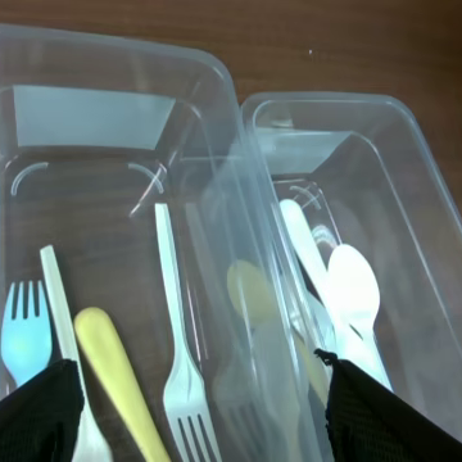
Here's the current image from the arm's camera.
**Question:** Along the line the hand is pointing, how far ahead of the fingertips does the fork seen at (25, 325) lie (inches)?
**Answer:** 4.6 in

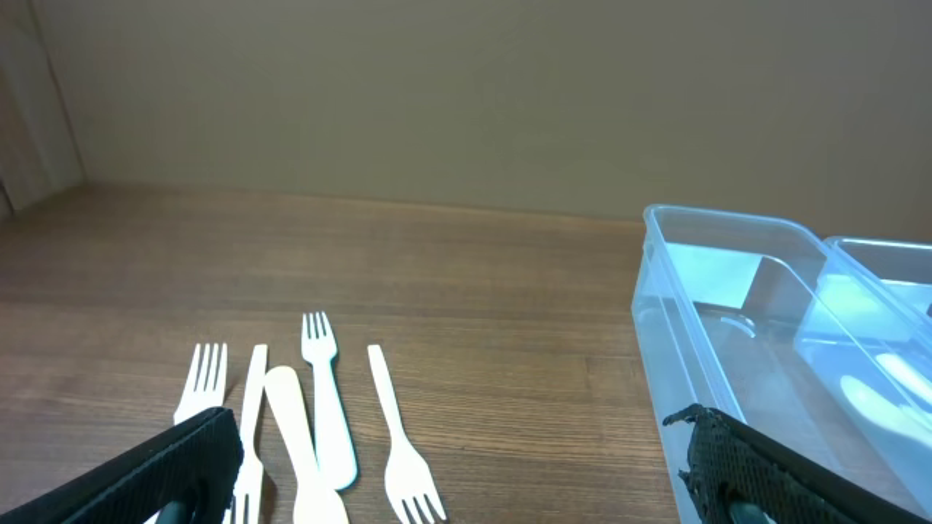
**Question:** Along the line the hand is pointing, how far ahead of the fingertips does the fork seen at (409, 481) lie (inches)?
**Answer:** 4.6 in

